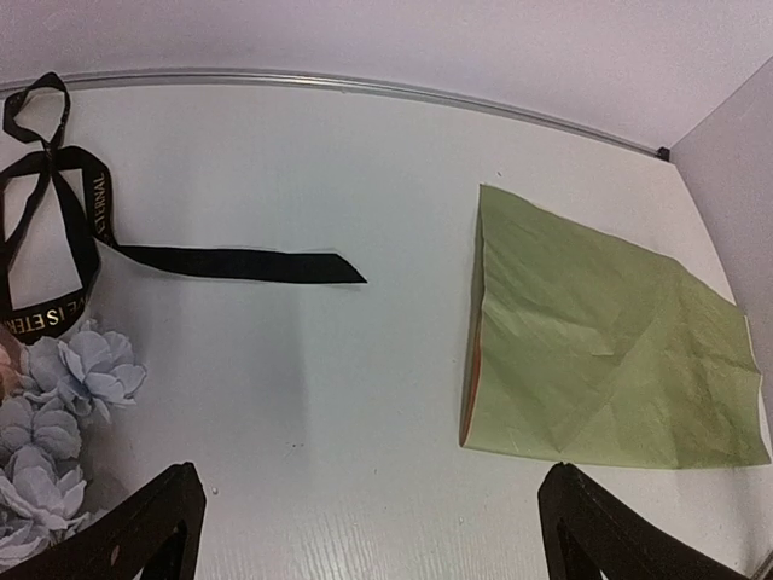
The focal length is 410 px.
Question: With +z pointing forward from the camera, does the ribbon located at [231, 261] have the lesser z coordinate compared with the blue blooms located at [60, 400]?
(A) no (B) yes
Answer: (A)

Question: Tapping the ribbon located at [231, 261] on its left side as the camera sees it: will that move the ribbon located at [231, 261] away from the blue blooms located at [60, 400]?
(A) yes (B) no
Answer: (A)

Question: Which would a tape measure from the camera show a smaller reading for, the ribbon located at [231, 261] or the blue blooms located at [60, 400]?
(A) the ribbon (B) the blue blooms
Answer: (B)

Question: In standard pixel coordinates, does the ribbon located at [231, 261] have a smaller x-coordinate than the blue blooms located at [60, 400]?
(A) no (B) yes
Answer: (A)

